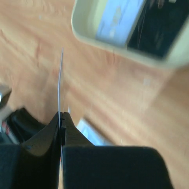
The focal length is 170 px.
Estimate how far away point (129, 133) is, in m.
0.256
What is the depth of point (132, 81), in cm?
25.0
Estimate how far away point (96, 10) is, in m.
0.281
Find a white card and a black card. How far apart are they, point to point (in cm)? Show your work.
White card: at (120, 19), depth ~ 24.9 cm
Black card: at (160, 27), depth ~ 21.2 cm
Difference across the image ~ 4.8 cm
Depth difference = 24.9 - 21.2 = 3.7 cm
Straight-line distance = sqrt(difference across the image**2 + depth difference**2) = sqrt(4.8**2 + 3.7**2) = 6.1 cm
